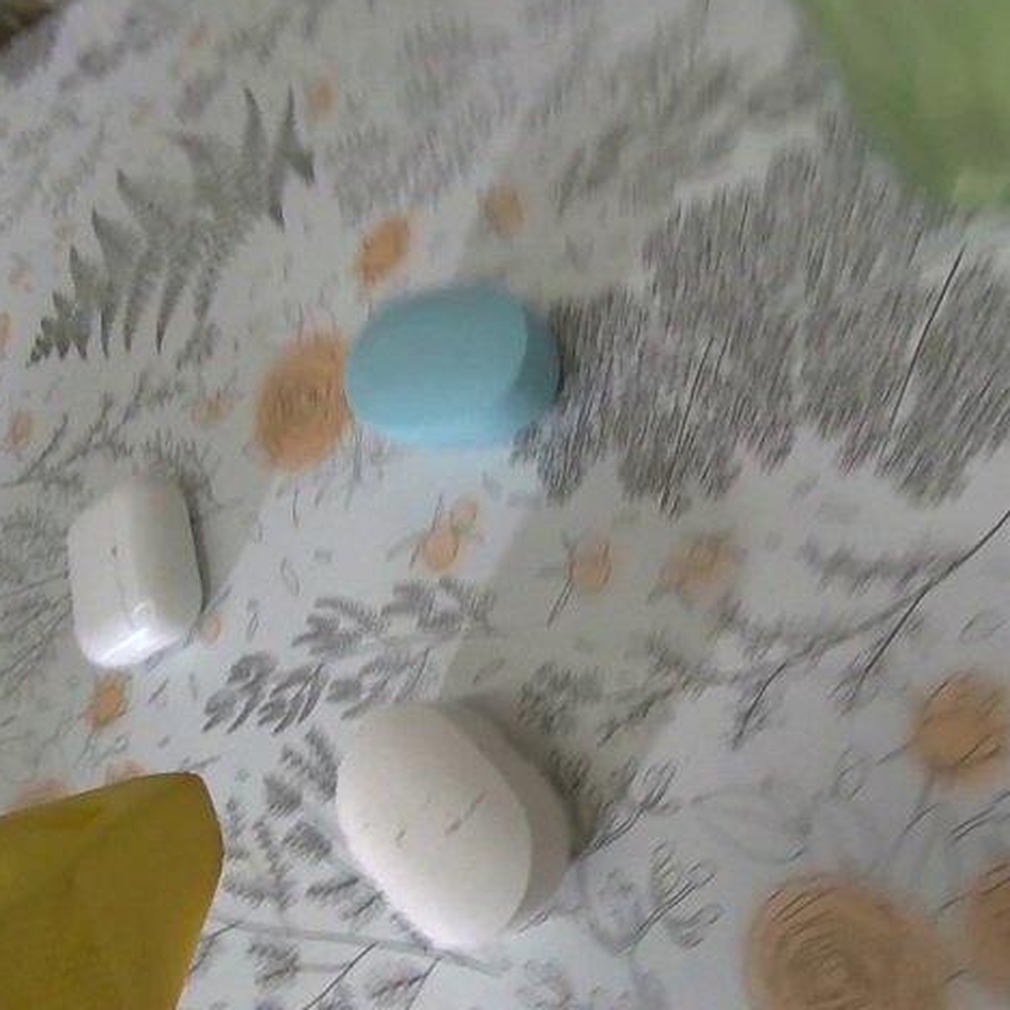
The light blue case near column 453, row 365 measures 0.060 m across.
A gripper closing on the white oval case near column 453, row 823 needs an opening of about 0.060 m.
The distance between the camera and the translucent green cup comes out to 0.141 m.
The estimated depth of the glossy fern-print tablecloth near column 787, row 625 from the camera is 0.191 m.
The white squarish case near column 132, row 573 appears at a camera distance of 0.255 m.
